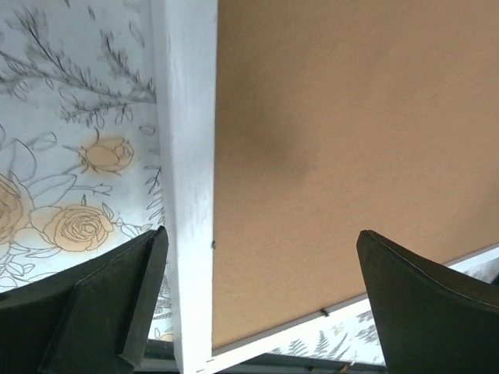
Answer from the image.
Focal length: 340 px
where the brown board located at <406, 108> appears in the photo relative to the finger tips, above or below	above
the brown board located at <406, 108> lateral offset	8.6 cm to the right
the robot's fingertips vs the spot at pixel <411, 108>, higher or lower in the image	lower
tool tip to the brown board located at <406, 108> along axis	8.5 cm
